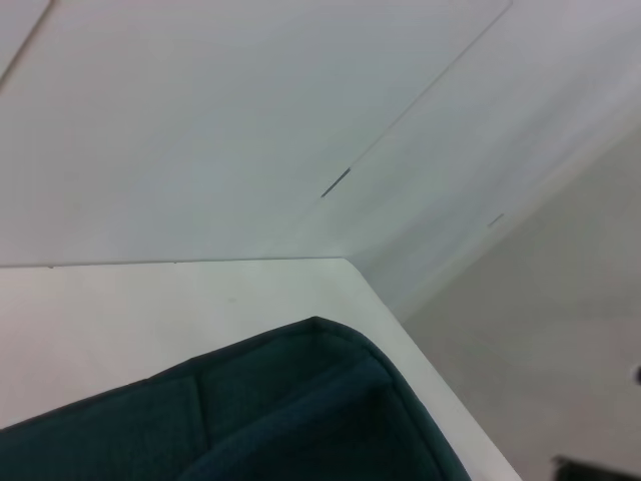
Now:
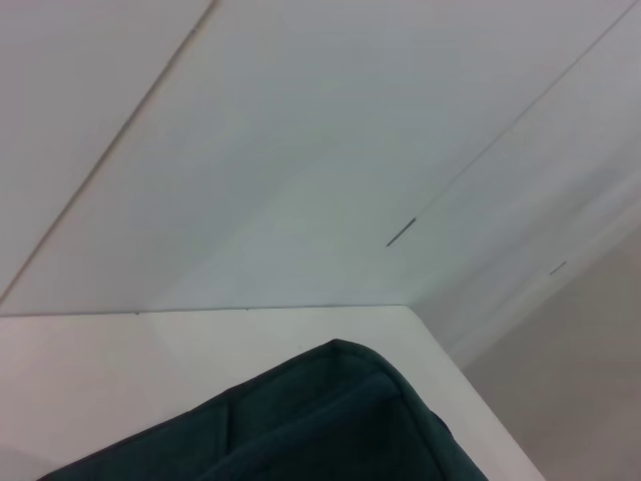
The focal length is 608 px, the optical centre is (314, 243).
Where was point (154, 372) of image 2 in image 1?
[70, 328]
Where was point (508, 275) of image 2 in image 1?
[445, 227]
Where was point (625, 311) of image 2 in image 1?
[558, 262]
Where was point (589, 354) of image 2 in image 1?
[523, 303]
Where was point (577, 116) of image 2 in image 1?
[511, 65]
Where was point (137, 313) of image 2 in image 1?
[51, 267]
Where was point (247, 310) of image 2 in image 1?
[175, 264]
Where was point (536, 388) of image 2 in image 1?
[473, 337]
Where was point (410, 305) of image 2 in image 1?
[348, 257]
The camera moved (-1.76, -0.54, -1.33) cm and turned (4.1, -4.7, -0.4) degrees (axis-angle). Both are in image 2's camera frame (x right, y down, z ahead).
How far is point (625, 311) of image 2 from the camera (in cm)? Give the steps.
In image 1: (558, 262)
Lens distortion: small
Without the rotation = (558, 262) rotated by (-4.1, 4.7, 0.4) degrees = (619, 309)
Parallax in x = 619 − 625 = -6 px, too small to triangulate
Estimated depth ≈ 155.6 cm
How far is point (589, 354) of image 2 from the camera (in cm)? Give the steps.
In image 1: (523, 303)
Lens distortion: small
Without the rotation = (523, 303) rotated by (-4.1, 4.7, 0.4) degrees = (582, 352)
Parallax in x = 582 − 589 = -7 px, too small to triangulate
Estimated depth ≈ 159.1 cm
